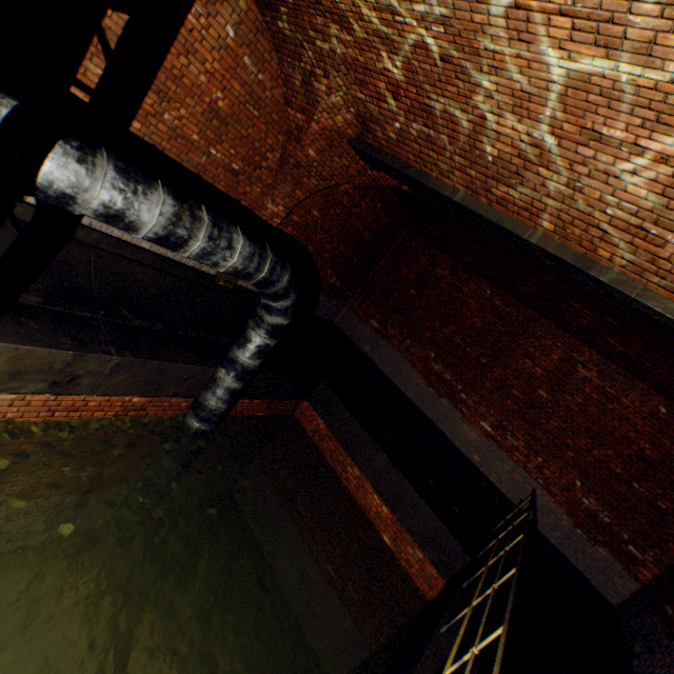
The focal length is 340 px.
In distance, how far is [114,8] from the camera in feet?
13.2

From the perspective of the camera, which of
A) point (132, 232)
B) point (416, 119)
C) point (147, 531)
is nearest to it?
point (132, 232)

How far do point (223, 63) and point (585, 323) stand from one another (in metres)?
8.00

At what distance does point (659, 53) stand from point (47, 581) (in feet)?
32.0

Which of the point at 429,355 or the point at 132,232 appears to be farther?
the point at 429,355

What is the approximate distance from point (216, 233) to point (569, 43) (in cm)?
334

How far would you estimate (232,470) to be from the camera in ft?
28.3

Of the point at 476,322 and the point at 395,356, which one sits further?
the point at 395,356

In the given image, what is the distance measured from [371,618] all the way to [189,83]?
10027mm

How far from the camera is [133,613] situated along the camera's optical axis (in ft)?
21.3

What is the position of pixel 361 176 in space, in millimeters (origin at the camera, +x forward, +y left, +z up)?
(6797, -499, 3239)

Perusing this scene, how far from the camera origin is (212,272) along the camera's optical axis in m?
7.19

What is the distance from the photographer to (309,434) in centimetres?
840

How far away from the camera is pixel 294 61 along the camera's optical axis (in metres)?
5.06

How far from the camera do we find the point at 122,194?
9.72 feet

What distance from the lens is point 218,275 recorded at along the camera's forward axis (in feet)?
23.7

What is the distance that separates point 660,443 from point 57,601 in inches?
453

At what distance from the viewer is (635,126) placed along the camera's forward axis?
232 cm

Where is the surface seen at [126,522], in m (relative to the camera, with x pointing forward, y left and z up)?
(6.47, 4.03, -3.57)

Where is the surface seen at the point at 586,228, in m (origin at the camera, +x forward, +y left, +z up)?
(3.42, -2.52, 1.10)

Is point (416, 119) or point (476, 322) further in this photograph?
point (476, 322)

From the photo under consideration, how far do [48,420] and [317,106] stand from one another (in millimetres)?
5873

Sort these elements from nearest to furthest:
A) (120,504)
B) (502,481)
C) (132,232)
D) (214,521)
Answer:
1. (132,232)
2. (120,504)
3. (502,481)
4. (214,521)
